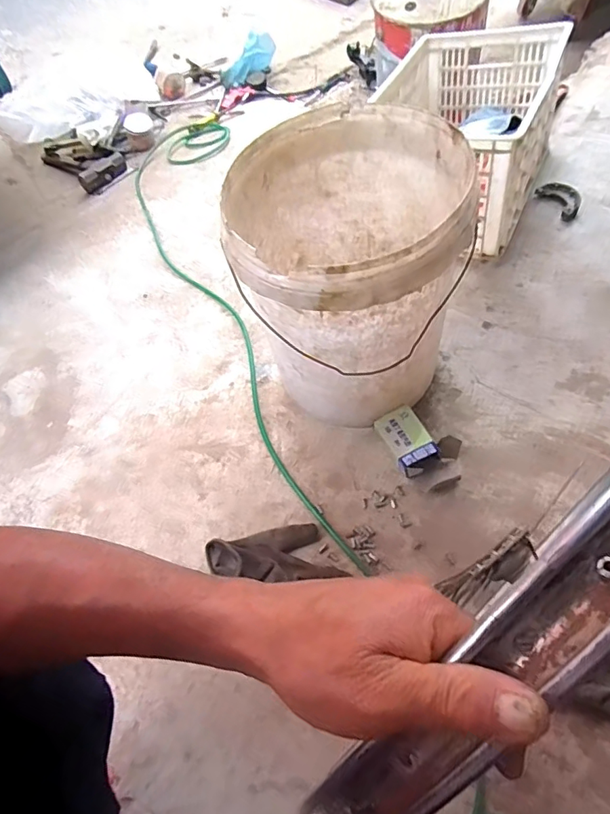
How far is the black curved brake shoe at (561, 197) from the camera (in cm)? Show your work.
Edge pixels: (537, 187), (575, 218)
Real size across the view ≈ 9.7 cm
Size in pixels = √((575 − 537)² + (218 − 187)²) = 49 px
Focal length ≈ 500 px
Depth = focal length × real size / size in pixels = 500 × 9.7 / 49 = 99.0 cm
